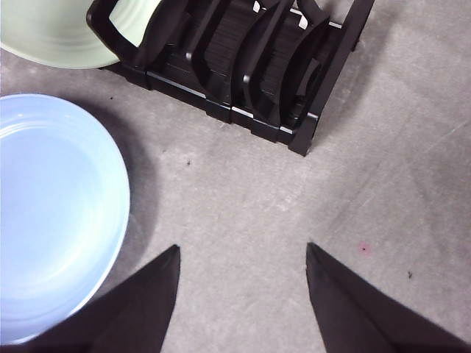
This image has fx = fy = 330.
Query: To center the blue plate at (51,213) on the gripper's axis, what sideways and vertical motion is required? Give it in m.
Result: left by 0.161; down by 0.060
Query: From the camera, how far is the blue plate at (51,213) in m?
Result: 0.283
